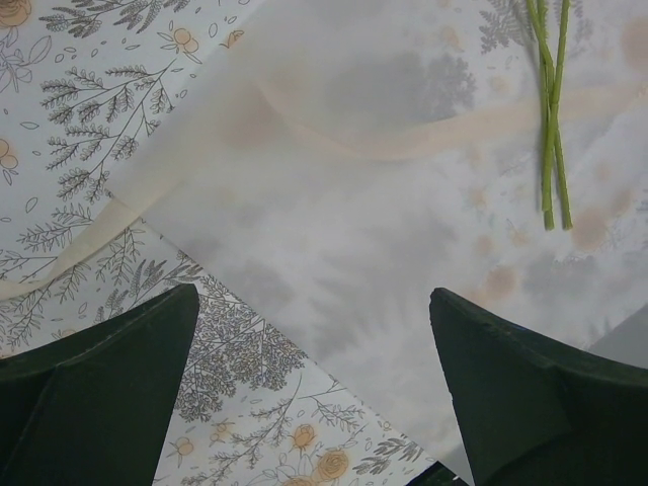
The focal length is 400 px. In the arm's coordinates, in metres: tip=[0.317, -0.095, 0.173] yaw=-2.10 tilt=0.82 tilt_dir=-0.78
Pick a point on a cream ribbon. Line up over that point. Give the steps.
Cream ribbon: pixel (428, 139)
Spot straight below the gripper: (261, 253)
Offset right in the image ≈ 0.134 m
Offset up in the image ≈ 0.089 m
Image right, in the arm's axes = (cos(yaw), sin(yaw)) = (cos(-2.10), sin(-2.10)) = (-0.505, -0.863)
Image up, in the arm's axes = (-sin(yaw), cos(yaw)) = (0.863, -0.505)
Move = offset right × image right + offset up × image up = 0.134 × (-0.505, -0.863) + 0.089 × (0.863, -0.505) = (0.009, -0.161) m
New position = tip + move = (0.317, -0.095) + (0.009, -0.161) = (0.326, -0.256) m
Distance to move = √(0.009² + (-0.161)²) = 0.161 m
Lined up already (within 0.02 m)? 0.161 ≥ 0.02, so no
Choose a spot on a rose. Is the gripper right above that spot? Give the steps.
Rose: pixel (334, 463)
Spot straight below the gripper: (261, 253)
Offset right in the image ≈ 0.061 m
Offset up in the image ≈ -0.181 m
Image right, in the arm's axes = (cos(yaw), sin(yaw)) = (cos(-2.10), sin(-2.10)) = (-0.505, -0.863)
Image up, in the arm's axes = (-sin(yaw), cos(yaw)) = (0.863, -0.505)
Move = offset right × image right + offset up × image up = 0.061 × (-0.505, -0.863) + (-0.181) × (0.863, -0.505) = (-0.187, 0.039) m
New position = tip + move = (0.317, -0.095) + (-0.187, 0.039) = (0.130, -0.056) m
Distance to move = √((-0.187)² + 0.039²) = 0.191 m
Lined up (within 0.02 m)? 0.191 ≥ 0.02, so no
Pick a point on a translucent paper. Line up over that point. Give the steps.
Translucent paper: pixel (345, 164)
Spot straight below the gripper: (261, 253)
Offset right in the image ≈ 0.065 m
Offset up in the image ≈ 0.067 m
Image right, in the arm's axes = (cos(yaw), sin(yaw)) = (cos(-2.10), sin(-2.10)) = (-0.505, -0.863)
Image up, in the arm's axes = (-sin(yaw), cos(yaw)) = (0.863, -0.505)
Move = offset right × image right + offset up × image up = 0.065 × (-0.505, -0.863) + 0.067 × (0.863, -0.505) = (0.025, -0.090) m
New position = tip + move = (0.317, -0.095) + (0.025, -0.090) = (0.342, -0.185) m
Distance to move = √(0.025² + (-0.090)²) = 0.093 m
Lined up already (within 0.02 m)? 0.093 ≥ 0.02, so no
